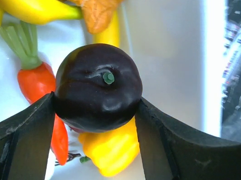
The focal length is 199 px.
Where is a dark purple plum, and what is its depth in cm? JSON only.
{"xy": [98, 87], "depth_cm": 11.8}
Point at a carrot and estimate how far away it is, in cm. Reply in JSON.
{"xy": [37, 85], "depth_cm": 21.0}
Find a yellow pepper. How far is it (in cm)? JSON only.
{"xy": [113, 148], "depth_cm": 24.2}
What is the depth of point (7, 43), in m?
0.22
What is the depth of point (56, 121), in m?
0.23
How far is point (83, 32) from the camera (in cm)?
24.4
